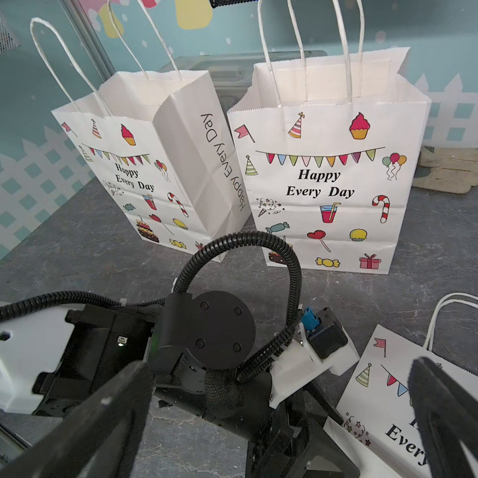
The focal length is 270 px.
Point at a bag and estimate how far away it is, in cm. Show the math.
Pixel: (328, 150)
Edges: (229, 110), (418, 155)
Apparent span = sqrt((418 - 229)**2 + (155 - 110)**2) = 194 px
Actual span ~ 21.1 cm
Distance from the camera = focal length * actual span / apparent span = 270 * 21.1 / 194 = 29.4 cm
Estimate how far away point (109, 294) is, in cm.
51.0
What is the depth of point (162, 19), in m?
0.664
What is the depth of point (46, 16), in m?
0.673
